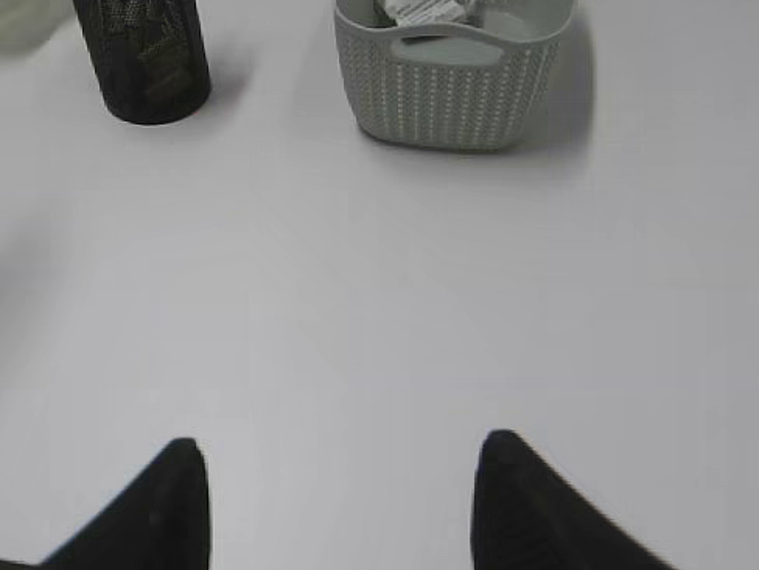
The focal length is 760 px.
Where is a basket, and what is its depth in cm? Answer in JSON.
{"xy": [464, 91], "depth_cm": 46.7}
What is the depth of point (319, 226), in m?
0.476
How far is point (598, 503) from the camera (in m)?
0.361
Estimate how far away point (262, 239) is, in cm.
47.1
